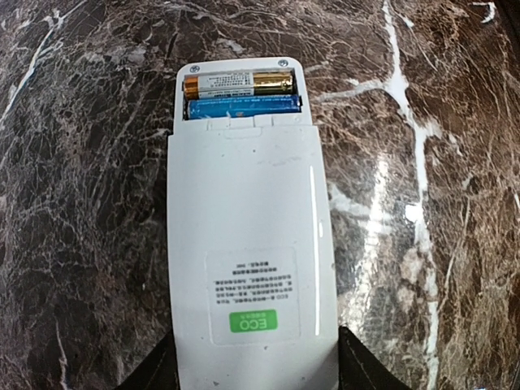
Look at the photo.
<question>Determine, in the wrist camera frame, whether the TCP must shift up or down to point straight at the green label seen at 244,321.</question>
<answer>Up in the wrist-cam view.</answer>
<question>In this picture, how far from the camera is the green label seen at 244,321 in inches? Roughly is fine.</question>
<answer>Approximately 3 in.</answer>
